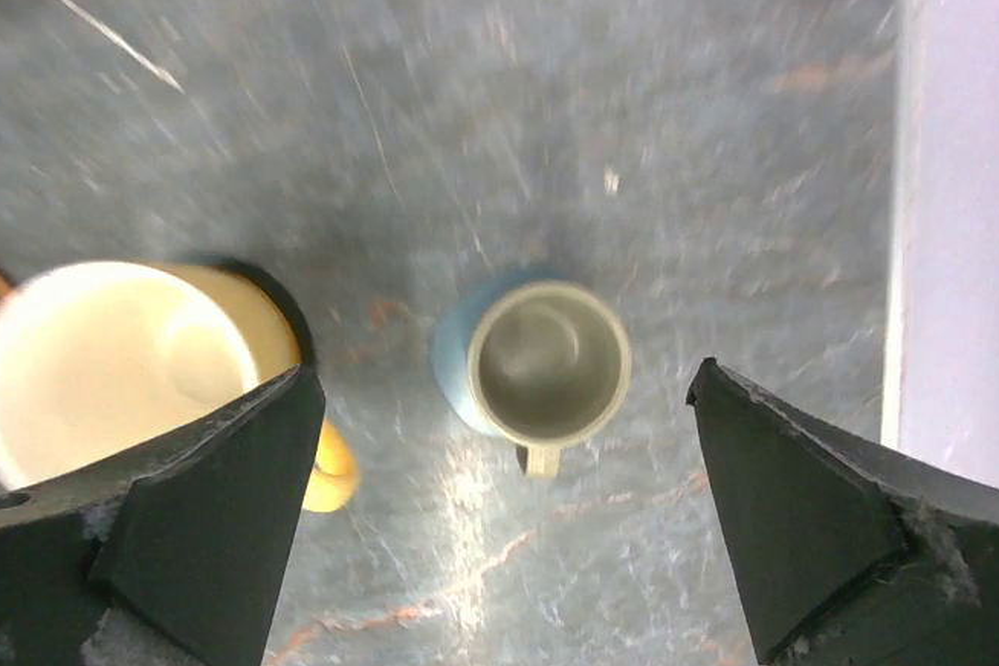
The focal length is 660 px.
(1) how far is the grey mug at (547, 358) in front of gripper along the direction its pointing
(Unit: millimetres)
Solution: 101 millimetres
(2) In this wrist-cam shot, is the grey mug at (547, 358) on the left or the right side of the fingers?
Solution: Right
